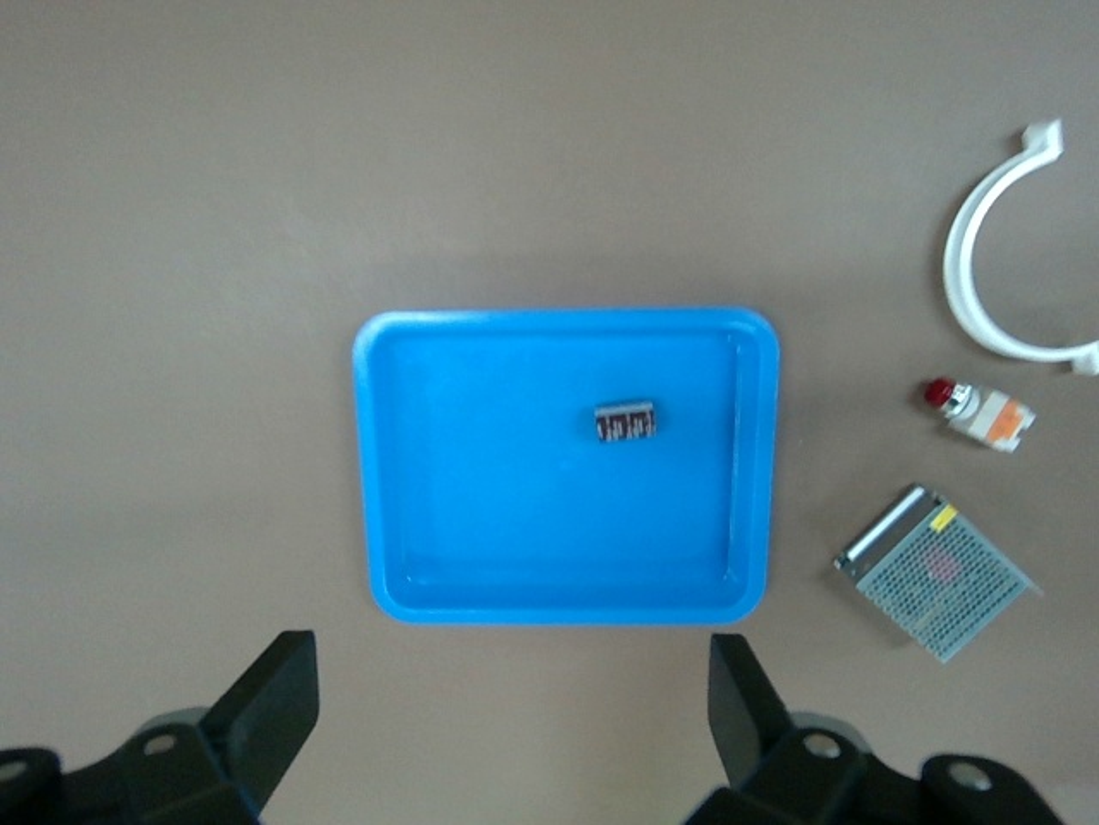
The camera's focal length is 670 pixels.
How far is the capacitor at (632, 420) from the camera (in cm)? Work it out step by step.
Physical size ≈ 4.7 cm
Edge pixels: (597, 425), (654, 418)
Size in pixels = √((654 − 597)² + (425 − 418)²) = 57 px
Distance from the camera = focal length × physical size ÷ size in pixels = 670 × 4.7 ÷ 57 = 55.2 cm
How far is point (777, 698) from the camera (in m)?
0.12
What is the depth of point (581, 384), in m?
0.55
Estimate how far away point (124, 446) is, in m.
0.57
